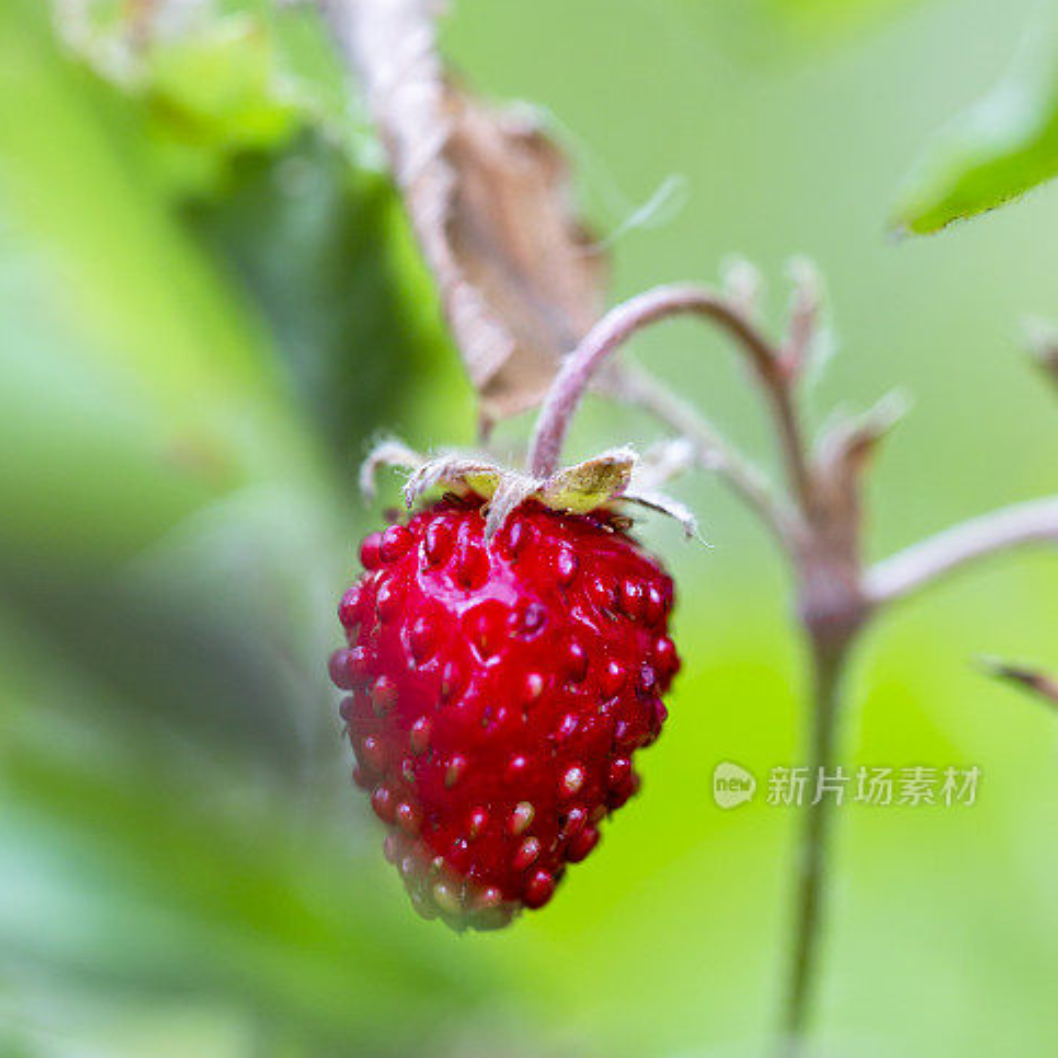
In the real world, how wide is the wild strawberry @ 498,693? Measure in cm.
1.1 cm.
